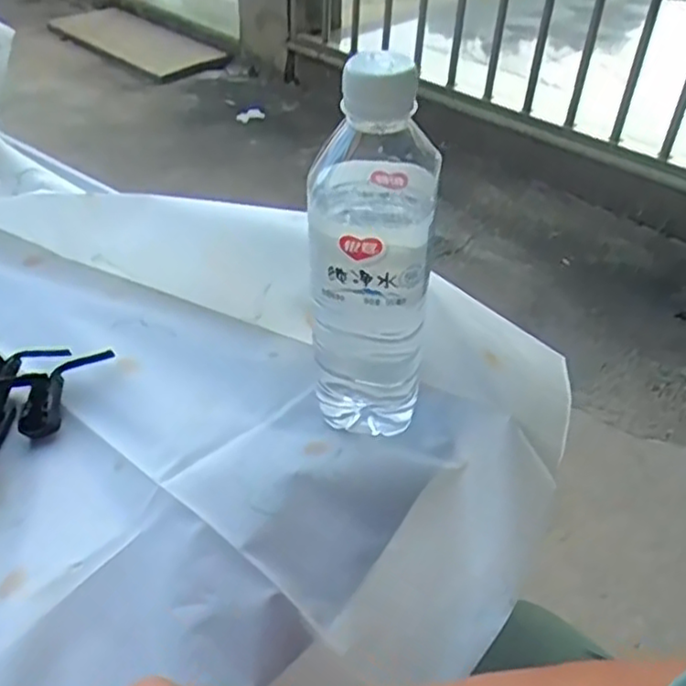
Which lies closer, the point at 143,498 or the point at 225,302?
the point at 143,498

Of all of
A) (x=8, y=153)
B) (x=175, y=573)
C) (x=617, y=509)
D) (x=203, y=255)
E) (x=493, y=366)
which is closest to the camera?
(x=175, y=573)

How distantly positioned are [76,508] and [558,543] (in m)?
0.747

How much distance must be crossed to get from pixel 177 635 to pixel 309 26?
2253mm

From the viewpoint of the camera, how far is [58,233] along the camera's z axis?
533mm

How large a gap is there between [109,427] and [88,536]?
0.071m

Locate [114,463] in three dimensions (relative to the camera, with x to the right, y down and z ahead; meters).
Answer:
(-0.129, 0.068, 0.399)

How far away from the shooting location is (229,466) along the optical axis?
0.391 meters

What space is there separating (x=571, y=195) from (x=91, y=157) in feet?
4.261

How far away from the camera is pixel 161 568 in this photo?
13.73 inches

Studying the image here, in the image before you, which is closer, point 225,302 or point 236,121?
point 225,302

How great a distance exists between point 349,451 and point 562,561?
2.132ft

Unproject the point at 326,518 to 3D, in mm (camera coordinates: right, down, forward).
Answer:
(-9, 92, 369)

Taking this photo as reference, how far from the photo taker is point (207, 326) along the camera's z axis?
488 mm

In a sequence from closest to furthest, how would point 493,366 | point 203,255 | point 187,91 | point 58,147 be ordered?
point 493,366
point 203,255
point 58,147
point 187,91

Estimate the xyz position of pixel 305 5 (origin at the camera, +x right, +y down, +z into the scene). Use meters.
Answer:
(-0.116, -1.057, 2.206)

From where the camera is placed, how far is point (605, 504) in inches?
40.23

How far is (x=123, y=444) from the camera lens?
0.405 m

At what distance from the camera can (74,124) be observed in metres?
1.958

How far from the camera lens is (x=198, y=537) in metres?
0.355

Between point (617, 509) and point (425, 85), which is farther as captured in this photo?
point (425, 85)

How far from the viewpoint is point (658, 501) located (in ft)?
3.380

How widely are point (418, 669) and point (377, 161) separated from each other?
25.0 centimetres
